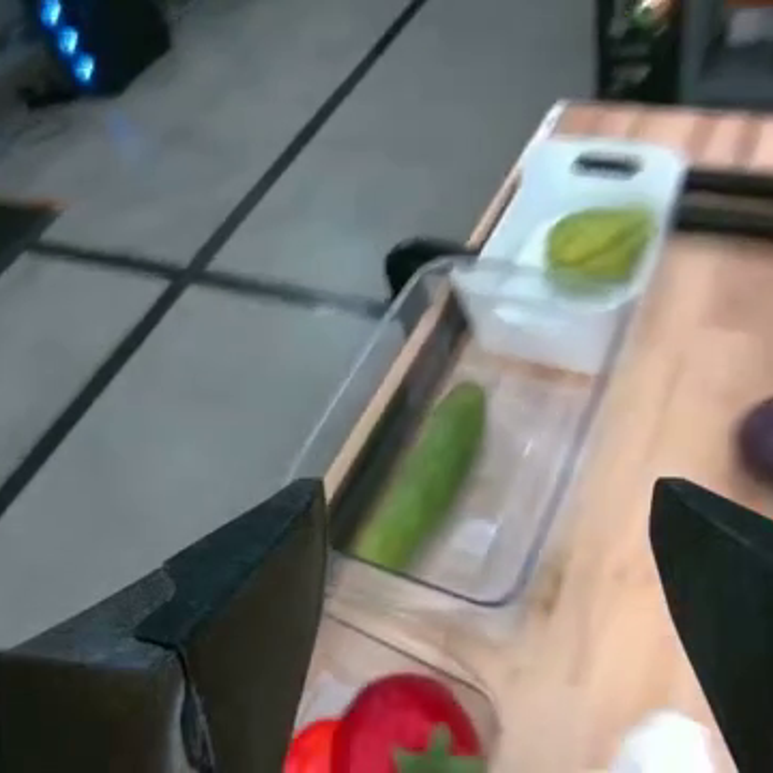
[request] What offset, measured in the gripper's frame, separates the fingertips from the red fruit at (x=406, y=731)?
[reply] Left 0.019 m, down 0.180 m, forward 0.131 m
